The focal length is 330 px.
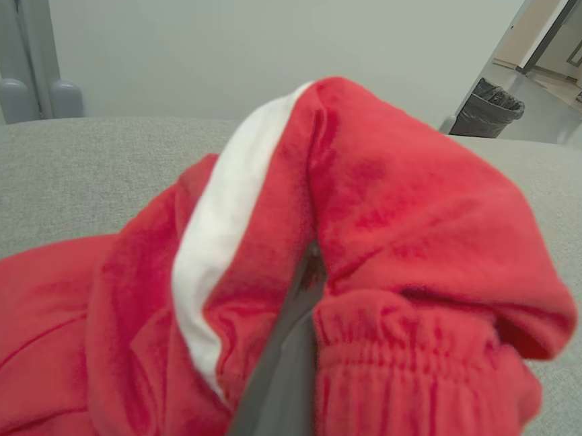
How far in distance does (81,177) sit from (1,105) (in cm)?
42.4

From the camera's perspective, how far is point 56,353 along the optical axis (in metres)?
0.102

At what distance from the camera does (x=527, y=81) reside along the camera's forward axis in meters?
3.129

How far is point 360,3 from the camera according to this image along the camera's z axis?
0.608 meters

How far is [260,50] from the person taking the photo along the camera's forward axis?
60.5 centimetres

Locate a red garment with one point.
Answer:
[402,223]

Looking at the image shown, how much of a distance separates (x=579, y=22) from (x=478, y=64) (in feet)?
12.041

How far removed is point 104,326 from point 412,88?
0.856 meters

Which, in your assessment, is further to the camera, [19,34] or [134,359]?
[19,34]

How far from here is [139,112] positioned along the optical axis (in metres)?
0.606

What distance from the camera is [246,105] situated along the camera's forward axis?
67.3 centimetres

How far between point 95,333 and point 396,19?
760mm

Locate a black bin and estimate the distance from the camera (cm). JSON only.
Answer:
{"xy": [488, 105], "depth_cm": 94.0}

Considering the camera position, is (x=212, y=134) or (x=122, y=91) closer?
(x=212, y=134)

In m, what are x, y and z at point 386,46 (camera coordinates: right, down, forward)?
(0.205, -0.369, 0.691)

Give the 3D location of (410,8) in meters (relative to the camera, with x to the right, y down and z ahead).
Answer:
(0.244, -0.430, 0.651)

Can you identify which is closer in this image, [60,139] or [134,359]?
[134,359]

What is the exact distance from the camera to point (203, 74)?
60.0 centimetres

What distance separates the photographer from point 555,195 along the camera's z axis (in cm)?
40.0
